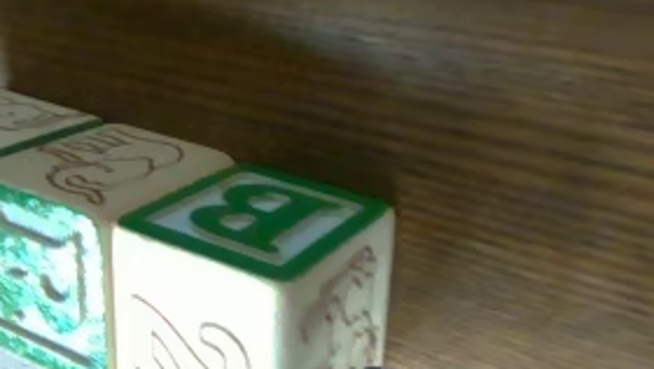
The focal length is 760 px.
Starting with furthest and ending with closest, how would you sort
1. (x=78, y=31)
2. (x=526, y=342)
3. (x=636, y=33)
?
(x=78, y=31) → (x=526, y=342) → (x=636, y=33)

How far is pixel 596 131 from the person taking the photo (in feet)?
0.318

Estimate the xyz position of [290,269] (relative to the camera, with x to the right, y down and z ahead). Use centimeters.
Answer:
(-0.4, 1.1, 9.8)

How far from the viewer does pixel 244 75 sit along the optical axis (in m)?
0.125

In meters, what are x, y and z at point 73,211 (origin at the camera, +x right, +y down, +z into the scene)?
(-0.035, 0.004, 0.110)

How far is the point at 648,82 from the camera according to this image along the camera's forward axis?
0.300 ft

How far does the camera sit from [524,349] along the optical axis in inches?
4.44

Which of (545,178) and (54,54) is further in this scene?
(54,54)

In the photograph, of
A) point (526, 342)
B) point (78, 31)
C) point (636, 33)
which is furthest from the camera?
point (78, 31)

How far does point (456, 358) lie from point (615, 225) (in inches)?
1.38

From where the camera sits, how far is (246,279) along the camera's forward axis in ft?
0.317

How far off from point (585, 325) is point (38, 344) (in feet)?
0.271

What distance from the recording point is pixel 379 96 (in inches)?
4.45

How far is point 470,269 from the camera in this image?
4.48 inches

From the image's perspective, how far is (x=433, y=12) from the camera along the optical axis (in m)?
0.104

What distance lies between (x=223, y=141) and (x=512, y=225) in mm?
52

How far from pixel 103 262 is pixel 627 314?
0.073 m

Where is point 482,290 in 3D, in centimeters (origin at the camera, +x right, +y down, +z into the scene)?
(2.4, 1.6, 11.4)

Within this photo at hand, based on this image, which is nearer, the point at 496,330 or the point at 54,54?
the point at 496,330

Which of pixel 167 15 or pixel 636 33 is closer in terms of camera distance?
pixel 636 33

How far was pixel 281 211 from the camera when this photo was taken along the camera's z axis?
0.112 meters
